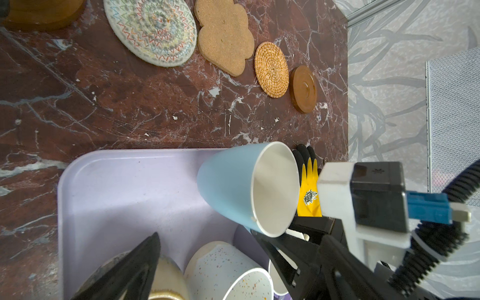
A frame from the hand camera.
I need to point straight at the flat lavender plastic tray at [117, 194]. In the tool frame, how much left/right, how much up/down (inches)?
Left 5.4 inches, down 1.6 inches
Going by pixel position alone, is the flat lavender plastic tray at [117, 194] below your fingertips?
No
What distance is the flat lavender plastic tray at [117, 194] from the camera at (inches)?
7.5 inches
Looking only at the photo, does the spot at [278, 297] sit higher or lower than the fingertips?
Lower
